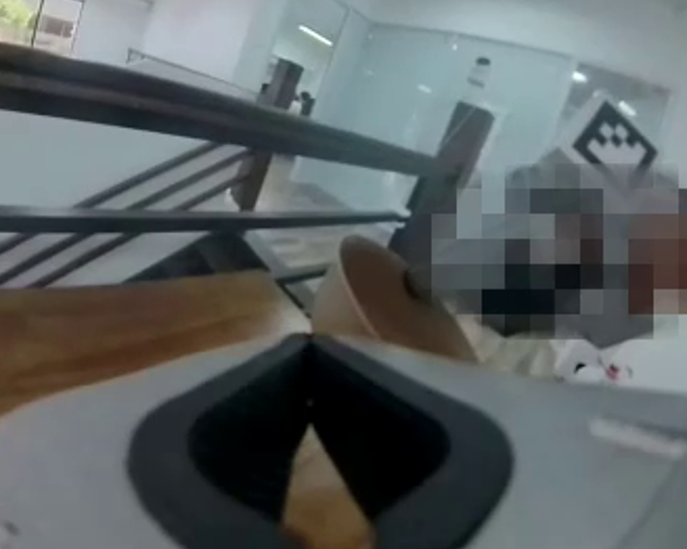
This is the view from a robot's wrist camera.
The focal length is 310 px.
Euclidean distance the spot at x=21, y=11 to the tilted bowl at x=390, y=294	23.6 ft
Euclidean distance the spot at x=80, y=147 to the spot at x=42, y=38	17.2 ft
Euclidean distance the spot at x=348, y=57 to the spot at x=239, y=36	5.2 ft
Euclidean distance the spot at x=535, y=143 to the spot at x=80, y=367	11.1 ft
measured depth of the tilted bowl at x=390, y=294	0.7 ft
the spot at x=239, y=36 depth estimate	7.9 ft
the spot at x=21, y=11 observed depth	8.0 ft
